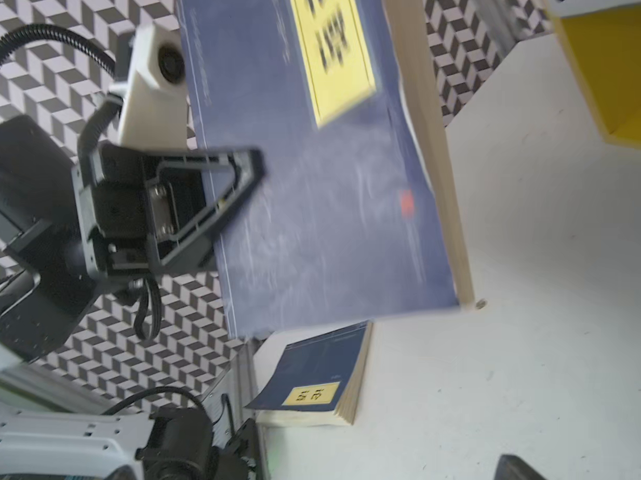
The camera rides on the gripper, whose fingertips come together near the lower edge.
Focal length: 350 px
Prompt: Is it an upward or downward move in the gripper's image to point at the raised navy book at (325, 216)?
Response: up

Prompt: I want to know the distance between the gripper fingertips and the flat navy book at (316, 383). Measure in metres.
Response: 0.345 m

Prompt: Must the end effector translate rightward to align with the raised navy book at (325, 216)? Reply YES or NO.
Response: YES

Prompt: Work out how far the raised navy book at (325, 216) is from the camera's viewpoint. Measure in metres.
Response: 0.146 m

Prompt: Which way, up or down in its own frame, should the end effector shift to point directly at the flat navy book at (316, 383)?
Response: down

